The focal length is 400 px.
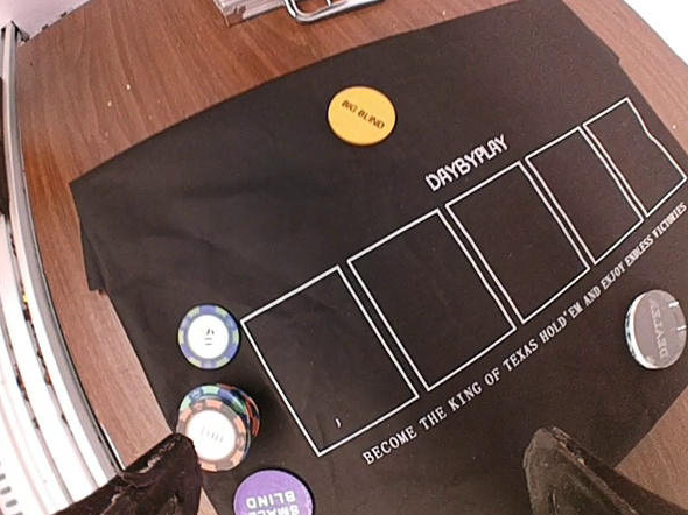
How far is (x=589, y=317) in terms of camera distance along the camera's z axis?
0.785 ft

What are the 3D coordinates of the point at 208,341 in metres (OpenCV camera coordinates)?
(-0.084, 0.052, 0.232)

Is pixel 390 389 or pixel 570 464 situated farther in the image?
pixel 390 389

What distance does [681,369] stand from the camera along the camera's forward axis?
0.225 meters

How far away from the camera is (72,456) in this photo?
0.697 feet

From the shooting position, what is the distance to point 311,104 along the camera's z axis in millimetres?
276

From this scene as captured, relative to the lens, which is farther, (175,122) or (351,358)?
(175,122)

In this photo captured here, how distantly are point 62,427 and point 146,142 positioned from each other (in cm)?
21.8

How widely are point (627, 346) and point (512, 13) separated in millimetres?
317

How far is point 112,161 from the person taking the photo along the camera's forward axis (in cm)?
25.5

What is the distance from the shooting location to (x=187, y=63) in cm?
29.8

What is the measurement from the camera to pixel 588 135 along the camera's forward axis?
0.277m

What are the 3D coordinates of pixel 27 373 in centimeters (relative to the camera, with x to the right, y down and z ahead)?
(-24.2, 8.9, 22.7)

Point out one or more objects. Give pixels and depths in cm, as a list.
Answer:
- blue chip [208, 336]: 23.3 cm
- silver-black disc [657, 329]: 23.1 cm

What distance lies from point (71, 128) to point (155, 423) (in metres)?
0.258

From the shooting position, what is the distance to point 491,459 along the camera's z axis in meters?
0.214

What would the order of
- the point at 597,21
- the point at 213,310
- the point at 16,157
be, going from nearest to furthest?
the point at 213,310 → the point at 16,157 → the point at 597,21

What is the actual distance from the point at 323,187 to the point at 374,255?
5.8 centimetres
